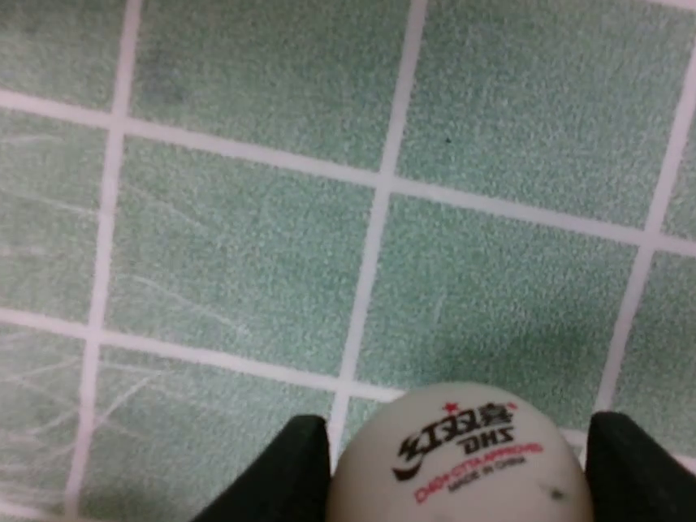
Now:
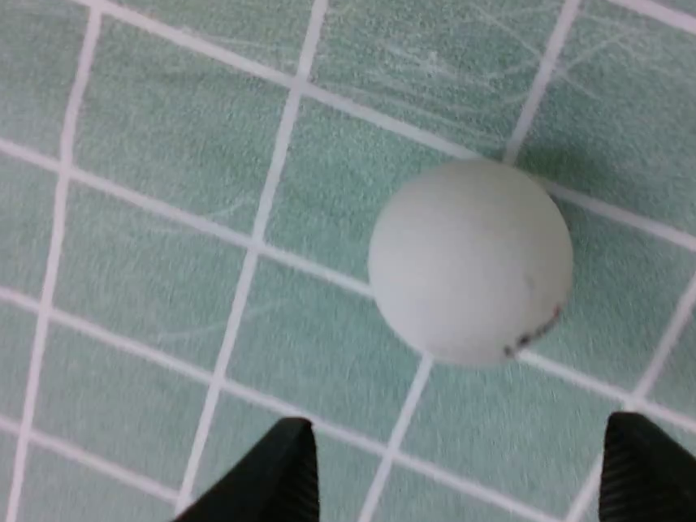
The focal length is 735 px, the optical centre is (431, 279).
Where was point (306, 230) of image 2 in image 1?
out of view
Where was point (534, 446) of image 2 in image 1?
out of view
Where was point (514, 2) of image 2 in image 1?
[36, 360]
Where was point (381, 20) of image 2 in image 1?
out of view
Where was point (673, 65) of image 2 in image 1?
[209, 398]
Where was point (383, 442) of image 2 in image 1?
out of view
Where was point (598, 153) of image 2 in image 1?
[159, 493]
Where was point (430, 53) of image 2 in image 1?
out of view
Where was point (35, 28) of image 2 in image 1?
out of view
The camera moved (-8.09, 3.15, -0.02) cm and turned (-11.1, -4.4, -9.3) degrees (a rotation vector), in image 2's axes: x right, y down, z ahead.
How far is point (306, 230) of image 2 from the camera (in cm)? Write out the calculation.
In image 1: out of view, so can't triangulate
Depth ≈ 17.1 cm
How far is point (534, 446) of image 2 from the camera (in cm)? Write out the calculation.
In image 1: out of view, so can't triangulate
Depth ≈ 18.1 cm
